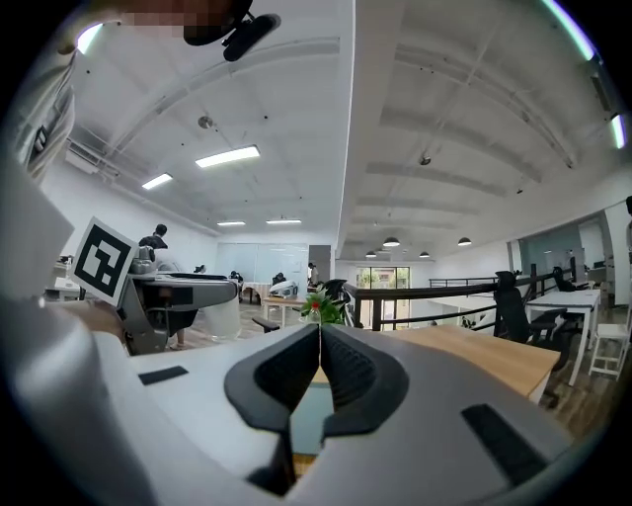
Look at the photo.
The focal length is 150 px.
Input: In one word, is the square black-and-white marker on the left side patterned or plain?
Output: Patterned
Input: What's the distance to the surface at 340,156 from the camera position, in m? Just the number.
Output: 2.94
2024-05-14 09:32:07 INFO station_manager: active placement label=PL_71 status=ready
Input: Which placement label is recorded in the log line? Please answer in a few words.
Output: PL_71
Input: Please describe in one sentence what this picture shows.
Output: The picture shows a wide-angle view of a bright, open indoor workspace with desks, chairs and a dark railing, seen from behind a gripper with black fingers.
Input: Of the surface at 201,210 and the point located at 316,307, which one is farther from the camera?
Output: surface at 201,210
